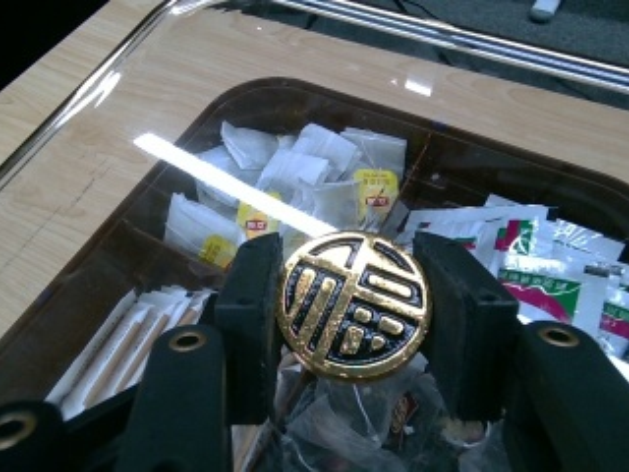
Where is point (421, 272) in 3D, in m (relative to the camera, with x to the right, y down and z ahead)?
(0.023, 0.008, 0.091)

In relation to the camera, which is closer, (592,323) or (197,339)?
(197,339)

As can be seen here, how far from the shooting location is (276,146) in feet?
0.89

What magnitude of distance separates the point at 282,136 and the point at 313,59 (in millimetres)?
127

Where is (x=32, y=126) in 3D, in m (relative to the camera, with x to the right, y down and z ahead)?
(-0.238, -0.092, 0.356)

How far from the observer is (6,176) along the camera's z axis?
330mm

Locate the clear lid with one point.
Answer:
(75, 109)

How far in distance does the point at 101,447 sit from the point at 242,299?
30mm

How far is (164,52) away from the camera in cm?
39.3

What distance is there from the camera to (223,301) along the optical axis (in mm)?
74

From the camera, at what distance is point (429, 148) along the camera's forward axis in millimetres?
246

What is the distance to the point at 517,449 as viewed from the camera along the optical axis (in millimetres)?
69

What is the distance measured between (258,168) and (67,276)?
116mm

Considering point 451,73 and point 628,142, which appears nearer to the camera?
point 628,142

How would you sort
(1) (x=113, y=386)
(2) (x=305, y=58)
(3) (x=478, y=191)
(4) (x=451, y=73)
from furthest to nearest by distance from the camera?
1. (2) (x=305, y=58)
2. (4) (x=451, y=73)
3. (3) (x=478, y=191)
4. (1) (x=113, y=386)

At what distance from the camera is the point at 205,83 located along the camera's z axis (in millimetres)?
365

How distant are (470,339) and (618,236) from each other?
0.19 metres

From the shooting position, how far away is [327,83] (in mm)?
351
